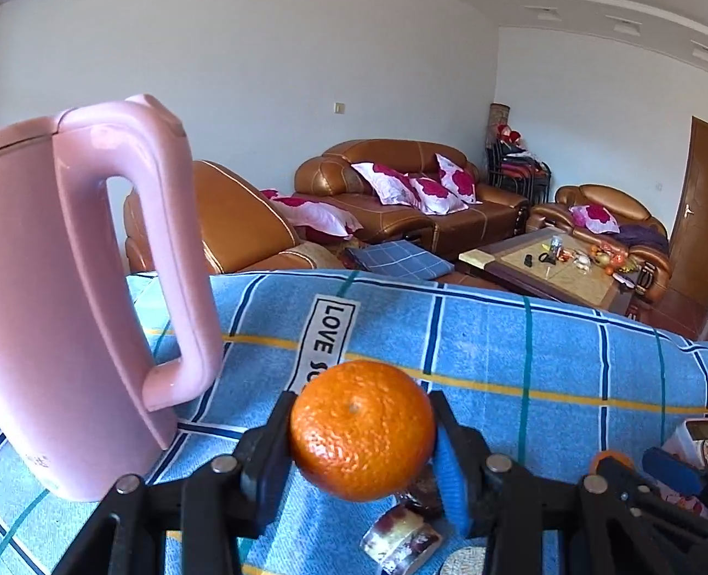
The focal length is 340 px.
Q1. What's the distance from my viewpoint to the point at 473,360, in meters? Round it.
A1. 0.23 meters

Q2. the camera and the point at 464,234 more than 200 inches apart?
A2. no

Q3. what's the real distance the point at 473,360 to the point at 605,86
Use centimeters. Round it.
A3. 443 centimeters

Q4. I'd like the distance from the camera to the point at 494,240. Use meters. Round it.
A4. 2.65 meters

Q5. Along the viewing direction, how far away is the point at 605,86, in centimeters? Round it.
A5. 257 centimeters

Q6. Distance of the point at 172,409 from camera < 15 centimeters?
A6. no

